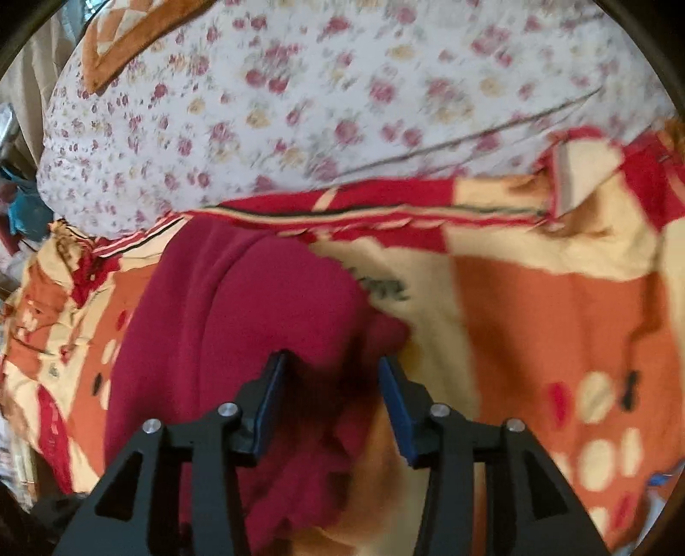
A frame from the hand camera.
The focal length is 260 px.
From where this photo was taken, how far away is the spot at pixel <450, 309> in centimetres? Digits only.
17.8
So how far away from us is the spot at pixel <215, 209> in this picture in centimetres? Digits only.
30.1
What distance separates the spot at pixel <537, 285> from the camera in centimetres? Digits only.
16.8
